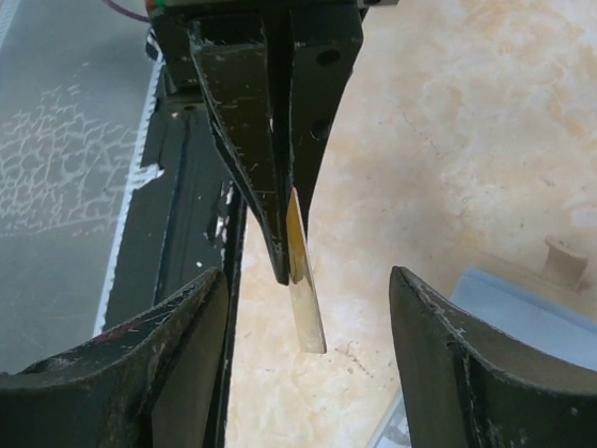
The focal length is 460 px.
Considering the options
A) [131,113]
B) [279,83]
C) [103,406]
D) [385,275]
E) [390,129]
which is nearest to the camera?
[103,406]

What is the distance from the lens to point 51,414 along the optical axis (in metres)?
0.051

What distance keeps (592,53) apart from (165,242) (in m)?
0.366

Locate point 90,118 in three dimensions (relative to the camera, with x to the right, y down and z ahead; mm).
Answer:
(-242, -123, 545)

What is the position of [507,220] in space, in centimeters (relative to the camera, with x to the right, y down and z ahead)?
(13.6, -0.2, 29.2)

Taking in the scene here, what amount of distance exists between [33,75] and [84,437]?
72.1cm

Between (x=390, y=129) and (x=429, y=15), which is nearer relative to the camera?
(x=390, y=129)

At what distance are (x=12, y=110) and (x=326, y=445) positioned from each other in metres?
0.606

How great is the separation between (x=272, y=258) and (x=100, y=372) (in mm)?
135

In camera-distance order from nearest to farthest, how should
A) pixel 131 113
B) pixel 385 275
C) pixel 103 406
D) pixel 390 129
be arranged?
pixel 103 406 → pixel 385 275 → pixel 390 129 → pixel 131 113

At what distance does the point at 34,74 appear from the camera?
0.647 m

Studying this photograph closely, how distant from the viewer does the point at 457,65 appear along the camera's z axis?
1.157 ft

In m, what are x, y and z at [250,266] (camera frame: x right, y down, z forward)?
(-0.038, 0.034, 0.372)

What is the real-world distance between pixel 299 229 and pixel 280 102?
2.18 inches

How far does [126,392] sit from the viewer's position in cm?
7.1

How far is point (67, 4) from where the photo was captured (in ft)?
2.257

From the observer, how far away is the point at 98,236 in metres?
0.457

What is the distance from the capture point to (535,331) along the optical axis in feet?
0.829

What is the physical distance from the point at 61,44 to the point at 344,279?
1.850 feet

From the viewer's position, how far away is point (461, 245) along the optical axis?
301mm

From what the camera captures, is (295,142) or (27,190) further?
(27,190)

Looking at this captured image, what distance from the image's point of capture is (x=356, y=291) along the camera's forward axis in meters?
0.323

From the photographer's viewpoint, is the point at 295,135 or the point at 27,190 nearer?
the point at 295,135
